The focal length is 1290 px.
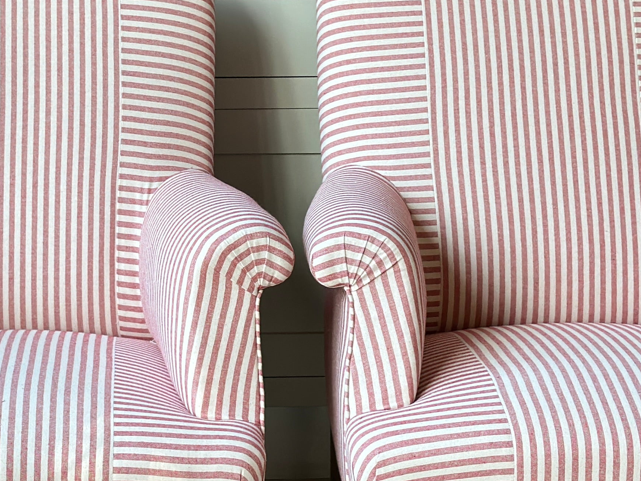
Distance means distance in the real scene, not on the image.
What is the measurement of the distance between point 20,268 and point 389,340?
57 cm

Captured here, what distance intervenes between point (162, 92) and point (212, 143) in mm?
113

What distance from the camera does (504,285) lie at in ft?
6.22

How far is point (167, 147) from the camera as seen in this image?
1.90m

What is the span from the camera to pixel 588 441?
152 centimetres

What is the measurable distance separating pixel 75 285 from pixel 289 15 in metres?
0.61

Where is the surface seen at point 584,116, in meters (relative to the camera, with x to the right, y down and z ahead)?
(0.39, -0.19, 1.95)

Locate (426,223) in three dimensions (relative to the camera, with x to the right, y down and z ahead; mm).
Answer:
(154, -26, 1898)

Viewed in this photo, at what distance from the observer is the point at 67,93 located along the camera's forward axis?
6.15 ft

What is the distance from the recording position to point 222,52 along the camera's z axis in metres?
2.14

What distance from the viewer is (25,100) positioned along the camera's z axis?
1.86 metres

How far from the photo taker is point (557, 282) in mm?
1904

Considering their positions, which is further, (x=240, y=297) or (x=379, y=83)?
(x=379, y=83)

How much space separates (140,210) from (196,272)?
0.37 m

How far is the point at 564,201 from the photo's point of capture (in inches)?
75.5

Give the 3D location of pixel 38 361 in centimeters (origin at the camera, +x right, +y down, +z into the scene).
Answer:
(-36, 15, 163)

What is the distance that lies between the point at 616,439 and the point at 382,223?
0.37 m

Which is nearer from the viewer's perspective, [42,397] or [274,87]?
[42,397]

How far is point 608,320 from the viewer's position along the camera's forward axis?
1.91 m

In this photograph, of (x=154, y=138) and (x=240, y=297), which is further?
(x=154, y=138)

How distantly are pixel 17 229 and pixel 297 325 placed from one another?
0.59 metres
